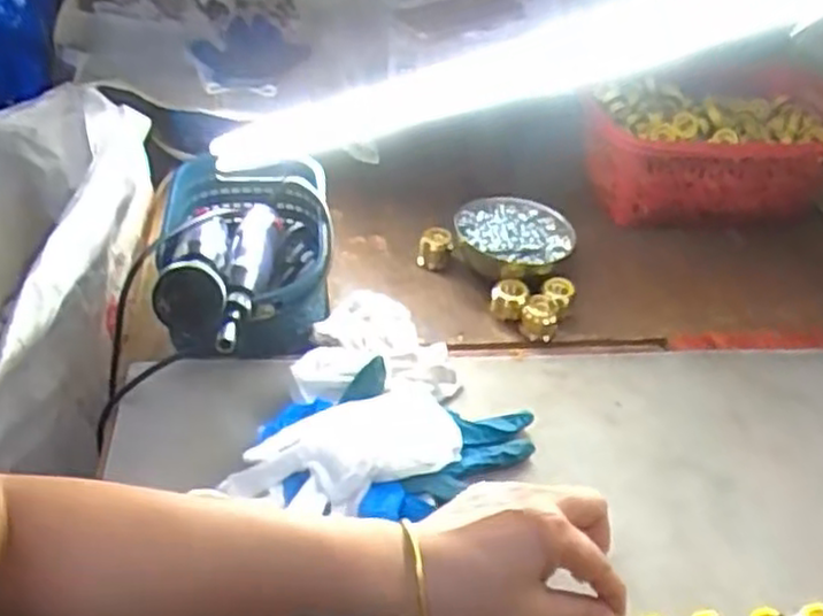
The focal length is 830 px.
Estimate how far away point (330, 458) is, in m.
0.557
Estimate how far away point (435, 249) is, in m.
0.791
